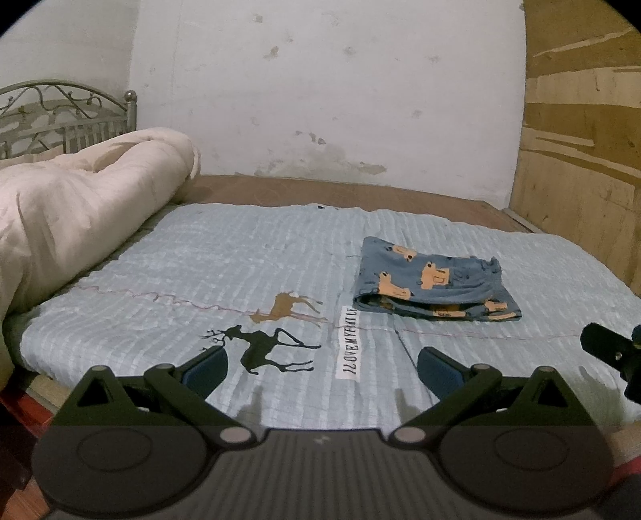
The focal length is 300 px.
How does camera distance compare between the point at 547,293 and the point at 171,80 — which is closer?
the point at 547,293

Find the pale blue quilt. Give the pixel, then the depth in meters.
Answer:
(200, 256), 0.461 meters

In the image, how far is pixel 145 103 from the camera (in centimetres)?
135.8

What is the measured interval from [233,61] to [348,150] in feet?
2.694

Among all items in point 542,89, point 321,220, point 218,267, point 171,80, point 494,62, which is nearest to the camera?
point 218,267

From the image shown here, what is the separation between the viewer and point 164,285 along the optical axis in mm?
368

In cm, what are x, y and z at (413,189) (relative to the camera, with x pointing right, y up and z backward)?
(46.3, 45.0, -144.8)

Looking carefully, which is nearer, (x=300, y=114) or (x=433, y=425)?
(x=433, y=425)

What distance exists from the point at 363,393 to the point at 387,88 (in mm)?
1470

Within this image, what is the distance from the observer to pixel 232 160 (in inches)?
58.68

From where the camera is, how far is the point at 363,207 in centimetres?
102.0

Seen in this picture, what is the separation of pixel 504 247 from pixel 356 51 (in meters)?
1.236

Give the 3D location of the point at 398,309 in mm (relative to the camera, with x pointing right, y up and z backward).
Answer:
(86, -38, -334)

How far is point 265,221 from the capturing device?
626mm

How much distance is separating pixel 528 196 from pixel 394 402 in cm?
144.9

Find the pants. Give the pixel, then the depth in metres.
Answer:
(435, 282), 0.377 metres

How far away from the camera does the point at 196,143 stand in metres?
1.459

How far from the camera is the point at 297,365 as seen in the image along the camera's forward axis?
245 millimetres

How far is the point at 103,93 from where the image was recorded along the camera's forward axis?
107.3cm
